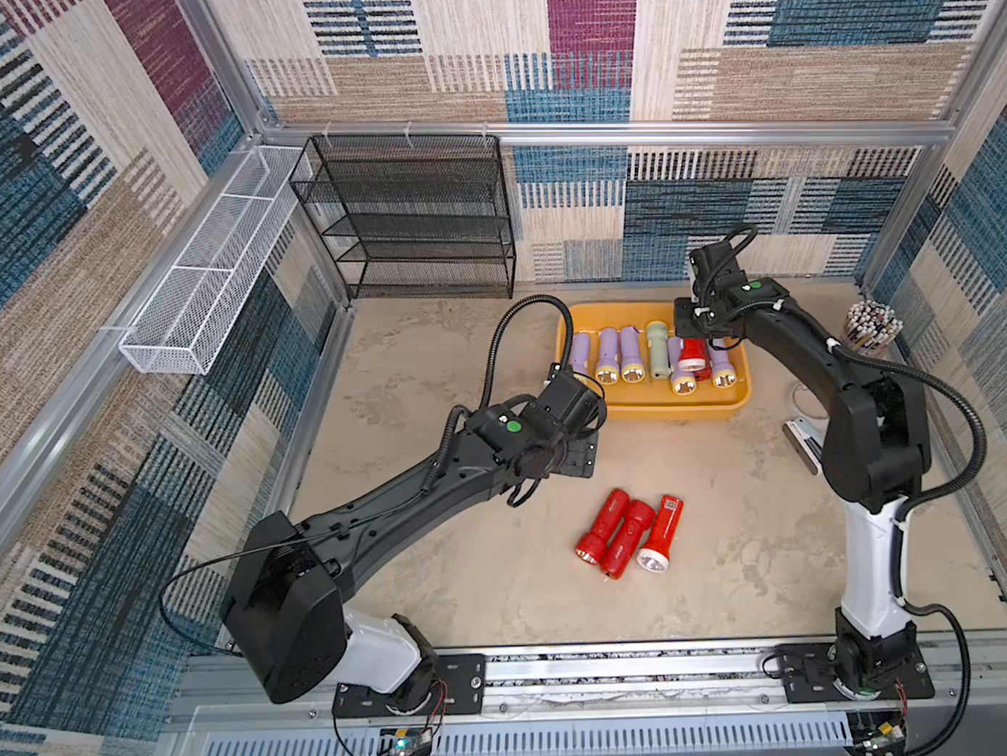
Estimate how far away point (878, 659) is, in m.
0.648
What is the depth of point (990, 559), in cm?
89.8
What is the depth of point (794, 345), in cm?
64.1
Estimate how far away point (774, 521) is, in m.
0.894
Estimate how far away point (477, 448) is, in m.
0.544
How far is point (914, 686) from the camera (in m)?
0.739
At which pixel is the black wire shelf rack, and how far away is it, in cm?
(404, 215), 111.6 cm
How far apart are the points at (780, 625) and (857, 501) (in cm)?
33.6
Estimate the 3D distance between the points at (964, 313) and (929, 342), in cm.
11.4
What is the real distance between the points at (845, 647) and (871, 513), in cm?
21.0
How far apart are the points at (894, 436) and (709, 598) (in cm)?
40.4
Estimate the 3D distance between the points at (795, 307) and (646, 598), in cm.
48.7
